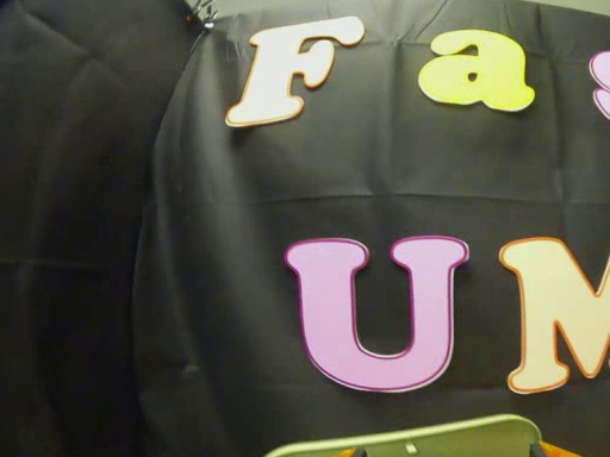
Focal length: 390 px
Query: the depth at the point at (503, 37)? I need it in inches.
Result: ~24.7 inches.
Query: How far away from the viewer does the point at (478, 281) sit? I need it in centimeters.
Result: ~53.8 centimeters.
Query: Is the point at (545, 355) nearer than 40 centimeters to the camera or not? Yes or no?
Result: No.
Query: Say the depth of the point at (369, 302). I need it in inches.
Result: ~22.9 inches.
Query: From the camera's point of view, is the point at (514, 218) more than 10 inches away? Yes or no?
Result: Yes.
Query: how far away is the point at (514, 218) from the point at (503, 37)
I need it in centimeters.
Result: ~46.4 centimeters.
